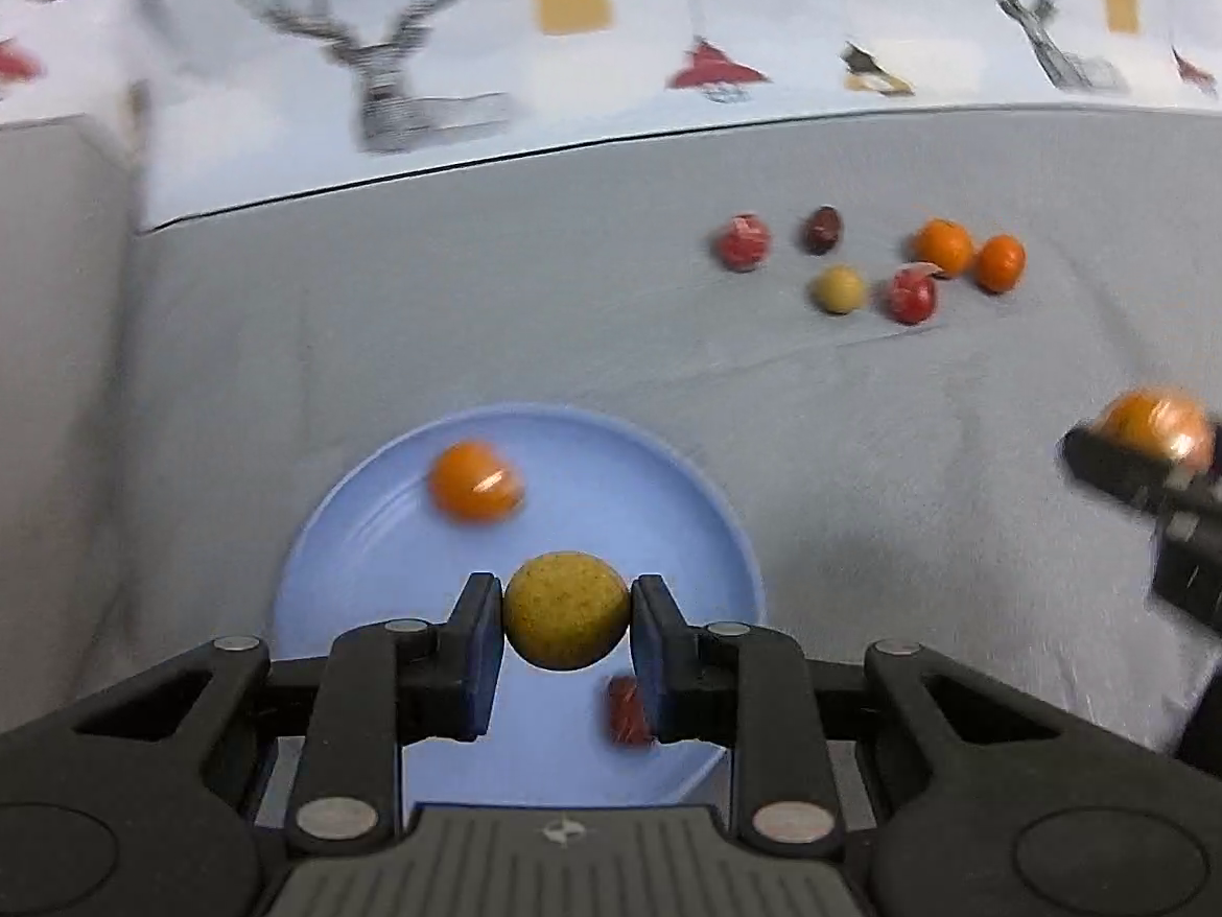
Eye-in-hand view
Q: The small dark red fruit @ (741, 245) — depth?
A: about 43.7cm
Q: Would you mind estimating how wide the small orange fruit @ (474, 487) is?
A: about 4.0cm
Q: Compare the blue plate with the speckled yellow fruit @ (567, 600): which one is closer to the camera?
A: the speckled yellow fruit
